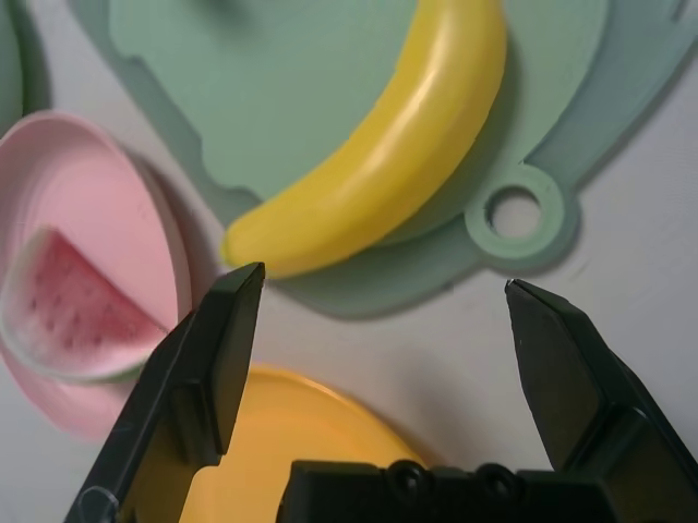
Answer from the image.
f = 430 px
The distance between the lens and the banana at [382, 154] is 14.4cm.
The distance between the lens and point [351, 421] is 19.9cm.
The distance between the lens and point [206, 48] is 22.1cm.
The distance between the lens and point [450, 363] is 18.3cm.
